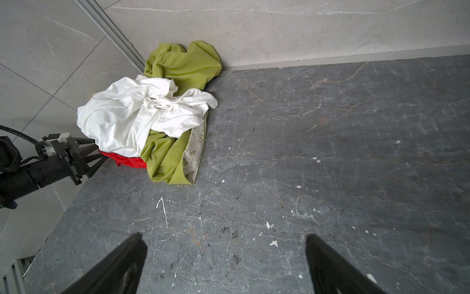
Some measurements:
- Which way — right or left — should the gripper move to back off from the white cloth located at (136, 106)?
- right
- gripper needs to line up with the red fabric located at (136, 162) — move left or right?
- left
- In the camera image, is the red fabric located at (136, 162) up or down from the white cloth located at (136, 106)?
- down
